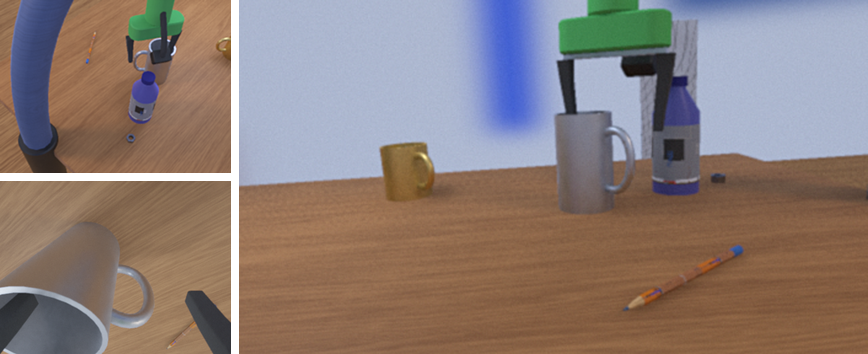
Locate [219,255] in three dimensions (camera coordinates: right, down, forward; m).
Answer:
(0.131, -0.015, 0.161)

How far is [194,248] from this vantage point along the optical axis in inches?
6.28

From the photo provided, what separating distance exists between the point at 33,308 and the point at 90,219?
105mm

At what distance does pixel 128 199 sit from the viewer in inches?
5.58

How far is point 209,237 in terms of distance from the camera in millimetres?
151

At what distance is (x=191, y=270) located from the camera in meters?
0.175

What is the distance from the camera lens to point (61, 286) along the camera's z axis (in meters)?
0.063

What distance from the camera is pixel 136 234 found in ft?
0.520

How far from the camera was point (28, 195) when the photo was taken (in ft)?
0.493

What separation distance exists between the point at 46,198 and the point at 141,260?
0.122m

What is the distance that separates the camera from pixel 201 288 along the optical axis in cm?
18.9

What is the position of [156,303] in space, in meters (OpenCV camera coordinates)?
(0.067, 0.057, 0.210)

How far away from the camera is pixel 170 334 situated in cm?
24.9

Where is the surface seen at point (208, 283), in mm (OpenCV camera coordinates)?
(134, 23, 183)
